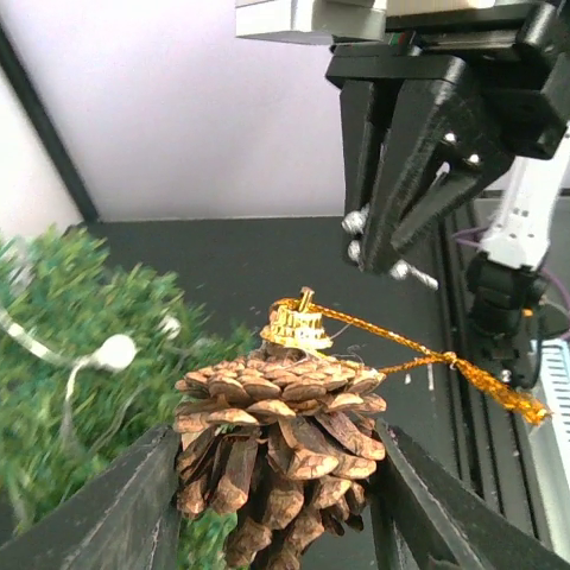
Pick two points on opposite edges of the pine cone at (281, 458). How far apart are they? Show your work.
Real size ≈ 3.6 cm
Endpoints: (179, 456), (377, 461)
Apparent size = √((377 - 179)² + (461 - 456)²) = 198 px
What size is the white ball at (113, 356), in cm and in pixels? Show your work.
Real size ≈ 1.7 cm
Endpoints: (104, 367), (129, 339)
Apparent size = √((129 - 104)² + (367 - 339)²) = 38 px
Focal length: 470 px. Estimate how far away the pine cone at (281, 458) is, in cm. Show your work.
Depth = focal length × real size / apparent size = 470 × 3.6 / 198 = 8.5 cm
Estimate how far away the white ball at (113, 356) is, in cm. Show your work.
Depth = focal length × real size / apparent size = 470 × 1.7 / 38 = 21.0 cm
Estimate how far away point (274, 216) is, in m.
0.969
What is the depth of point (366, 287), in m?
0.740
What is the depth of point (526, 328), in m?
0.628
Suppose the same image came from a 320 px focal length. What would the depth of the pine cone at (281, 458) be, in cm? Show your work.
Depth = focal length × real size / apparent size = 320 × 3.6 / 198 = 5.8 cm
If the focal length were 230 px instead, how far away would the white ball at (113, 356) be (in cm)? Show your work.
Depth = focal length × real size / apparent size = 230 × 1.7 / 38 = 10.3 cm
